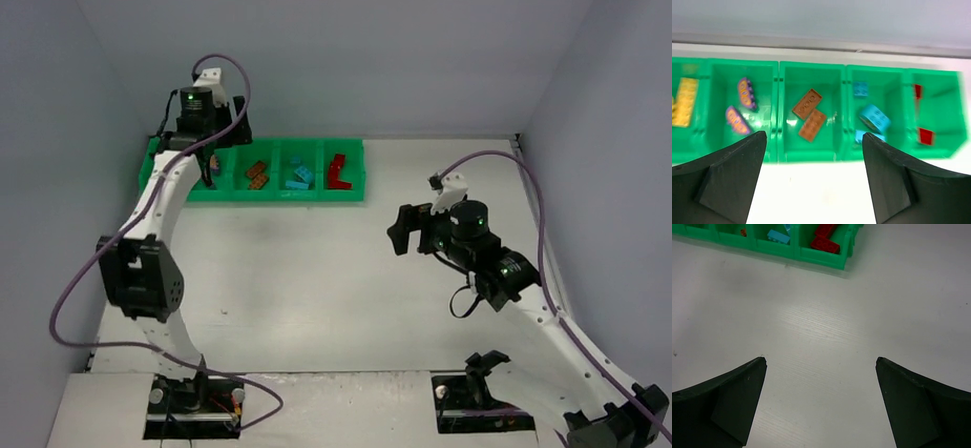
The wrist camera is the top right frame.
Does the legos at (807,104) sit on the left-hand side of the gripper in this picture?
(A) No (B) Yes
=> B
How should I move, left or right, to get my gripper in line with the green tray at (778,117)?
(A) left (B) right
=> A
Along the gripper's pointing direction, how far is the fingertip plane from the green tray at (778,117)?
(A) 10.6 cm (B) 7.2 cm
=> A
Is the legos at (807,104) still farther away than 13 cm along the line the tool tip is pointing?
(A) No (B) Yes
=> B
